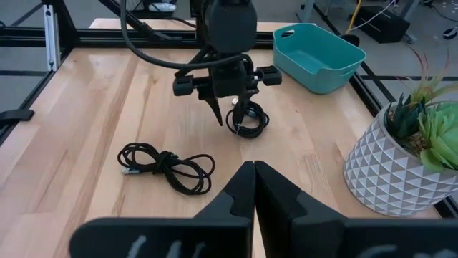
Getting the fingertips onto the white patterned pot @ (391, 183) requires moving 198 millimeters to the right, 113 millimeters down and 157 millimeters forward.
